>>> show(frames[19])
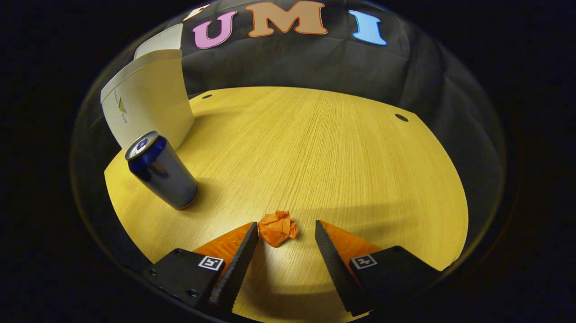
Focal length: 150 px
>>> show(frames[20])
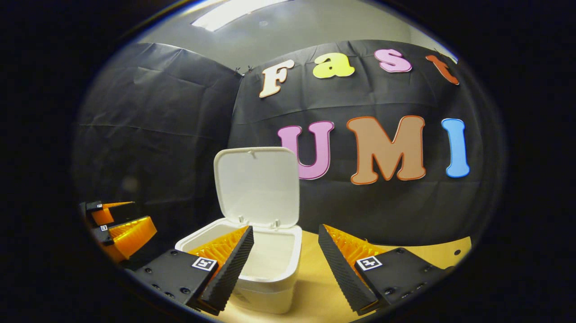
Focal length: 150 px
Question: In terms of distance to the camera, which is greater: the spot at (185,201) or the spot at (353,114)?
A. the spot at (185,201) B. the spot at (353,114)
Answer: A

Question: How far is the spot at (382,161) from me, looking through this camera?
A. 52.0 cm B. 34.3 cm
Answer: A

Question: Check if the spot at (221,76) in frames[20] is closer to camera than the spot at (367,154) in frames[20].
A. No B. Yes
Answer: A

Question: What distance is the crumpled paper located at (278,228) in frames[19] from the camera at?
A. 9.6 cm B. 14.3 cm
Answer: B

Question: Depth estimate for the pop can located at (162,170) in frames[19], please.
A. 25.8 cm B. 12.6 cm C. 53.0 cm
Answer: B

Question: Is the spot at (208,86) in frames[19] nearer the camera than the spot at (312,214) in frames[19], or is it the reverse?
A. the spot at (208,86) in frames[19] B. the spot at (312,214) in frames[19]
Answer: B

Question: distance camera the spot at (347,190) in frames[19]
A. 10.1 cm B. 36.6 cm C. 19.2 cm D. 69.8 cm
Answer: C

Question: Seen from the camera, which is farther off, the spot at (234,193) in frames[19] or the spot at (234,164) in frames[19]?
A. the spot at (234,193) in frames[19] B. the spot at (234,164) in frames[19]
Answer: B

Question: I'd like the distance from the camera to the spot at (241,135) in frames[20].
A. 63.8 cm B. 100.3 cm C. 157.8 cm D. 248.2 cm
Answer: B

